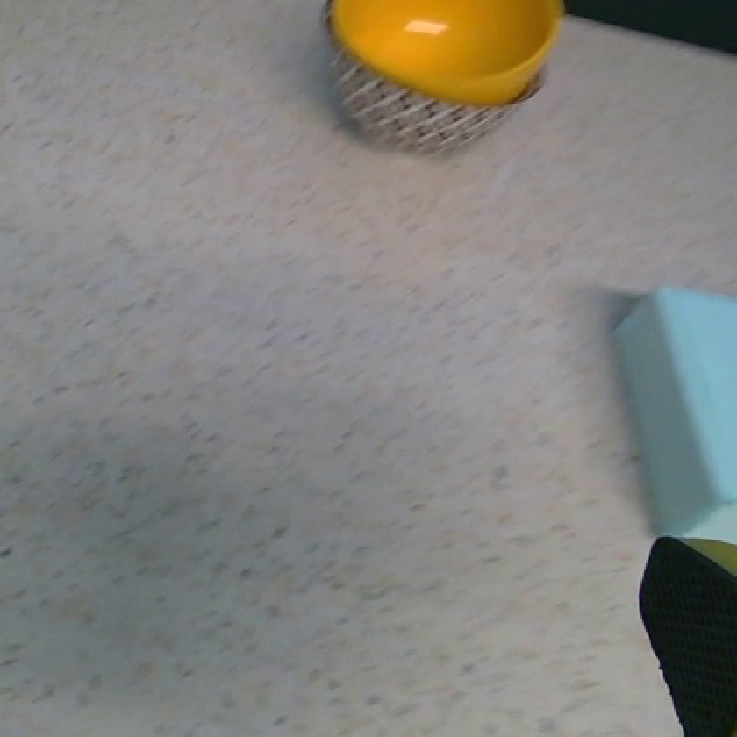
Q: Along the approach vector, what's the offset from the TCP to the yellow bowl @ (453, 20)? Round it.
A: About 35 cm.
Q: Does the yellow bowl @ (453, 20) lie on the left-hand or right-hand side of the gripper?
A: Right.
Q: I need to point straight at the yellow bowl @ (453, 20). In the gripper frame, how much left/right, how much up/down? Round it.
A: Right by 7 cm, then up by 5 cm.
